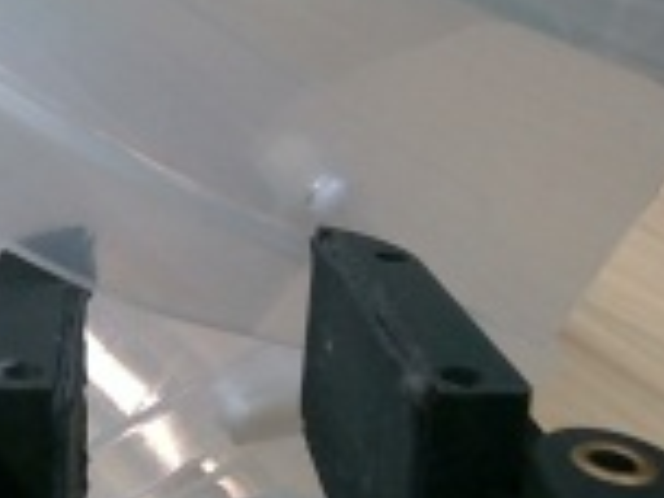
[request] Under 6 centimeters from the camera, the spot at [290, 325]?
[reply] nope
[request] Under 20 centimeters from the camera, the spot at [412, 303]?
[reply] yep
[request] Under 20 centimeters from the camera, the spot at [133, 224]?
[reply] yep
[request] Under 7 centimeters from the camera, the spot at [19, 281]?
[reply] nope
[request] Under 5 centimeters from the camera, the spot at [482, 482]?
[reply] nope
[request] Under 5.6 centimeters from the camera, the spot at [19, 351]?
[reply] nope
